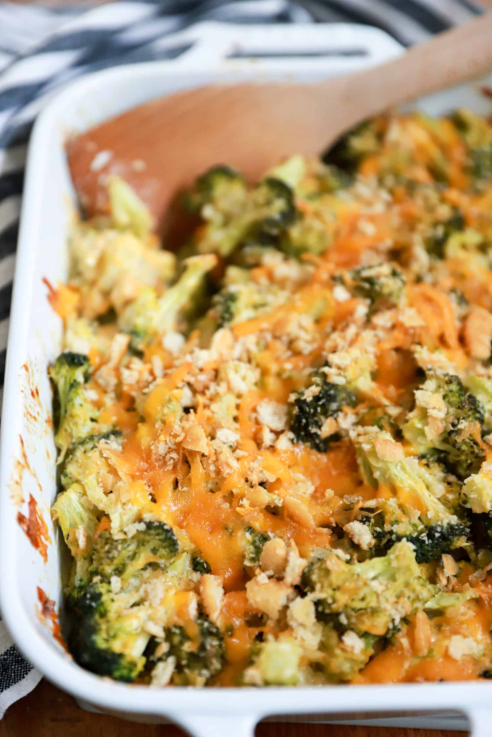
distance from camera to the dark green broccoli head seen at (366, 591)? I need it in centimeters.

29 cm.

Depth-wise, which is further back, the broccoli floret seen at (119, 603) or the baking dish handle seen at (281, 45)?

The baking dish handle.

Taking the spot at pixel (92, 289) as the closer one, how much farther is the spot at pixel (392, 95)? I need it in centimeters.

7 cm.

